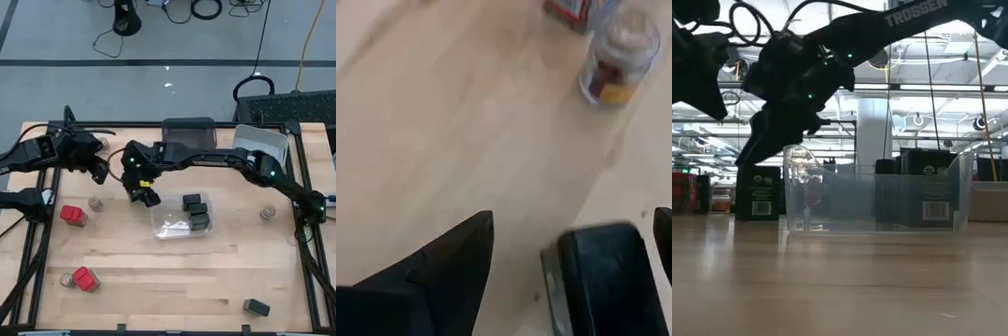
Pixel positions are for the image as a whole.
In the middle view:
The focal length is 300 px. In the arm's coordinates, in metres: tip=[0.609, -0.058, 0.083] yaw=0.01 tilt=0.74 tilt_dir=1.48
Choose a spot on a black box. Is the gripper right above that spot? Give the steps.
Black box: at (600, 274)
Spot straight below the gripper: (546, 248)
Offset right in the image ≈ 0.010 m
Offset up in the image ≈ -0.018 m
Image right, in the arm's axes = (cos(yaw), sin(yaw)) = (cos(0.01), sin(0.01)) = (1.000, 0.010)
Image up, in the arm's axes = (-sin(yaw), cos(yaw)) = (-0.010, 1.000)
Move = offset right · image right + offset up · image up = 0.010 · (1.000, 0.010) + (-0.018) · (-0.010, 1.000) = (0.010, -0.018) m
New position = tip + move = (0.609, -0.058) + (0.010, -0.018) = (0.619, -0.076) m
Length of the move = √(0.010² + (-0.018)²) = 0.021 m
Lined up (within 0.02 m)? 0.021 ≥ 0.02, so no
